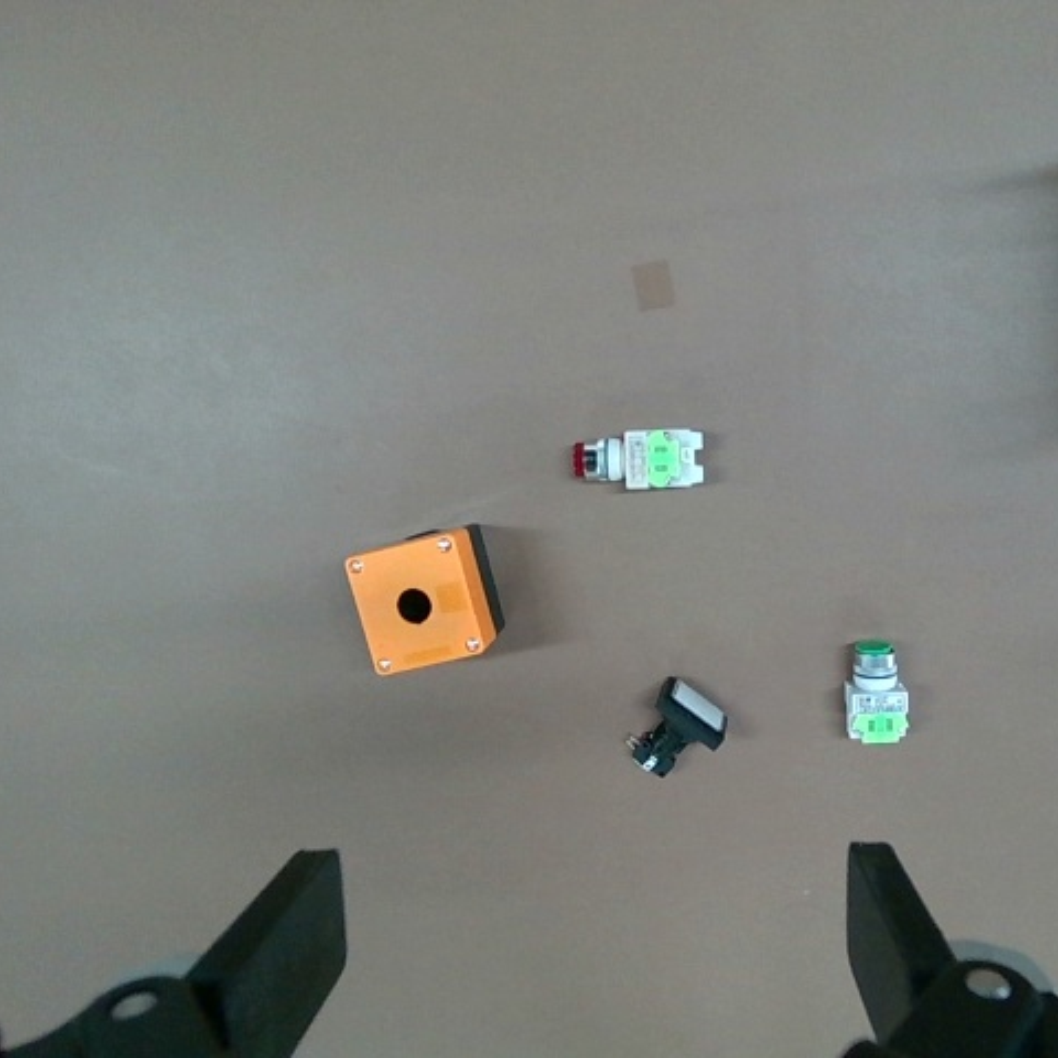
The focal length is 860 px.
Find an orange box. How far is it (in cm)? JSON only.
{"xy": [424, 589], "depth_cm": 52.0}
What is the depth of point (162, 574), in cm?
59.1
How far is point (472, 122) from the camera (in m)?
0.541
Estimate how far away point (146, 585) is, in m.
0.593
